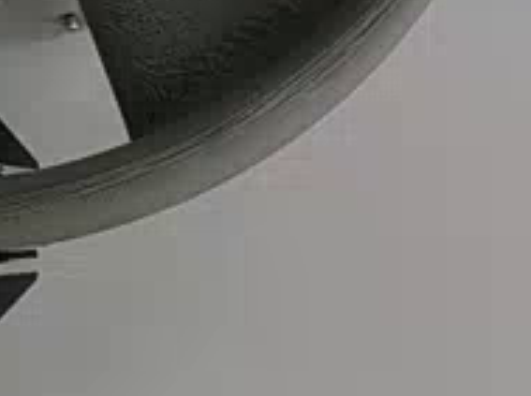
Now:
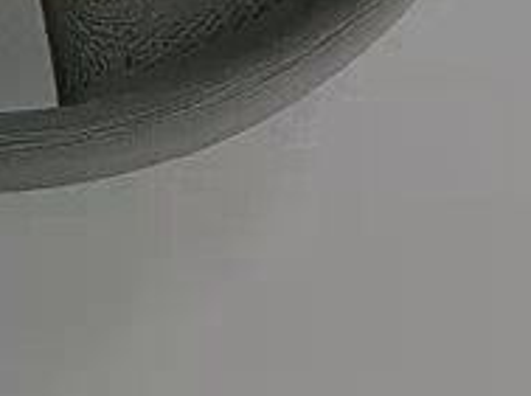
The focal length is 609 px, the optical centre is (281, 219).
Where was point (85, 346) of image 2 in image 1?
[84, 350]
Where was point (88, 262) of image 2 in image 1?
[86, 292]
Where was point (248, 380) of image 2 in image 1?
[196, 373]
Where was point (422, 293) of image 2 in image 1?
[317, 311]
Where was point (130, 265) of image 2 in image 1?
[115, 294]
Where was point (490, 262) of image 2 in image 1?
[364, 290]
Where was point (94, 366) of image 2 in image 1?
[90, 364]
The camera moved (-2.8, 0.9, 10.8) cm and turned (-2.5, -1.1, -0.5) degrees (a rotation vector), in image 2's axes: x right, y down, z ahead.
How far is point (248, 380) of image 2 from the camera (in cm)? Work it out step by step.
Same point in image 1: (196, 373)
Lens distortion: small
Without the rotation = (196, 373) rotated by (2.5, 1.1, 0.5) degrees = (207, 344)
Disparity in x = 207 - 248 = -41 px
Pixels from centre = 207 - 281 = -74 px
Depth = (focal length · move right - pixels from centre · move ahead) / disparity = (609 · (-2.8) - (-74) · 10.8) / (-41) = (-1705.2 - (-799.2)) / (-41) = -906 / (-41) = 22.1 cm
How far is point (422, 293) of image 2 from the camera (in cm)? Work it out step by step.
Same point in image 1: (317, 311)
Lens distortion: small
Without the rotation = (317, 311) rotated by (2.5, 1.1, 0.5) degrees = (328, 284)
Disparity in x = 328 - 422 = -94 px
Pixels from centre = 328 - 281 = 47 px
Depth = (focal length · move right - pixels from centre · move ahead) / disparity = (609 · (-2.8) - 47 · 10.8) / (-94) = (-1705.2 - 507.6) / (-94) = -2212.8 / (-94) = 23.5 cm
